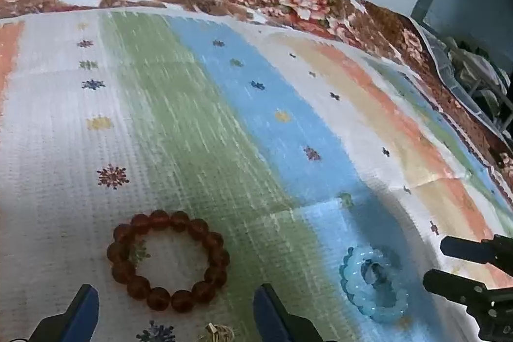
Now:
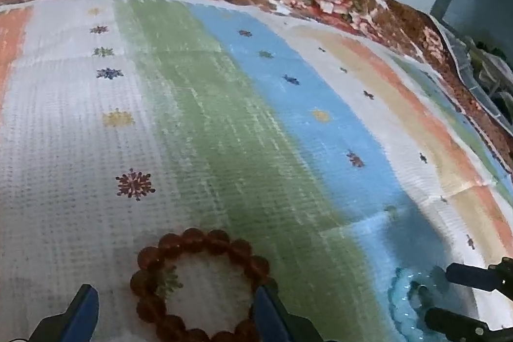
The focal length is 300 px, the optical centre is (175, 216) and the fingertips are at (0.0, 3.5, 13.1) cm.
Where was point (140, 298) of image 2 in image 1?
[114, 264]
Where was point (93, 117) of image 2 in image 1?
[80, 122]
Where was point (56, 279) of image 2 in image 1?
[49, 251]
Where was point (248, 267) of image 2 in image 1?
[205, 241]
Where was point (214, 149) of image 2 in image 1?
[181, 147]
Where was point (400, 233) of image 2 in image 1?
[354, 217]
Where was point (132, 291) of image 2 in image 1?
[108, 259]
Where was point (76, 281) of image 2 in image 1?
[65, 253]
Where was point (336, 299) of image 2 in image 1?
[284, 270]
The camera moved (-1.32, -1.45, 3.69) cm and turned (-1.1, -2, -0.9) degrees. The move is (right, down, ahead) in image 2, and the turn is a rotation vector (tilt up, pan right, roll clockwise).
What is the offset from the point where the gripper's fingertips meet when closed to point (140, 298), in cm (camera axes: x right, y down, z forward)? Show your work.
Match in image 1: (114, 264)
Lens distortion: small
Without the rotation = (114, 264) rotated by (1.1, 2, 0.9) degrees = (124, 257)
Disparity in y = 257 − 298 = -41 px
Pixels from centre = 257 − 216 = 41 px
Depth = (focal length × move down − pixels from centre × move ahead) ÷ disparity = (300 × (-1.45) − 41 × 3.69) ÷ (-41) = (-435 − 151.29) ÷ (-41) = -586.29 ÷ (-41) = 14.3 cm
Right of the camera ≈ -1.7 cm
Down from the camera ≈ 4.1 cm
From the fingertips = (right, down, depth) − fingertips = (-1.7, 4.1, 14.3) − (0.0, 3.5, 13.1) = (-1.7, 0.6, 1.2) cm
Between the fingers? maybe
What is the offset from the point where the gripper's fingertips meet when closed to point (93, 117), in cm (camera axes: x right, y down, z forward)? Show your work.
Match in image 1: (80, 122)
Lens distortion: small
Without the rotation = (80, 122) rotated by (1.1, 2, 0.9) degrees = (92, 115)
Disparity in y = 115 − 117 = -2 px, too small to triangulate
Estimated depth ≈ 20.2 cm
Right of the camera ≈ -5.8 cm
Down from the camera ≈ -7.1 cm
From the fingertips = (right, down, depth) − fingertips = (-5.8, -7.1, 20.2) − (0.0, 3.5, 13.1) = (-5.8, -10.6, 7.1) cm
Between the fingers? no
